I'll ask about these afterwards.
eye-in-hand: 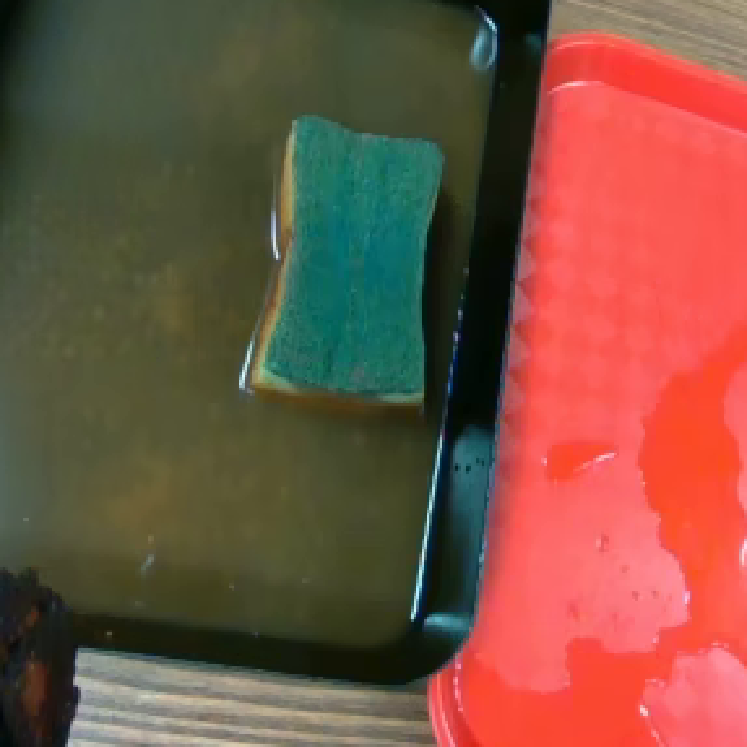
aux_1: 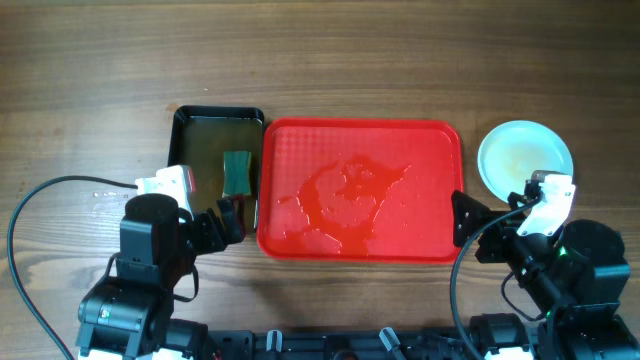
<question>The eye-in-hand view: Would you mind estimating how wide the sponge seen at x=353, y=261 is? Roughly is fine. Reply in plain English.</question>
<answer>About 49 millimetres, judging by the image.</answer>
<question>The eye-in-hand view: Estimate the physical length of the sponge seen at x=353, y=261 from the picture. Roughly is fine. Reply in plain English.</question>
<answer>It's 90 millimetres long.</answer>
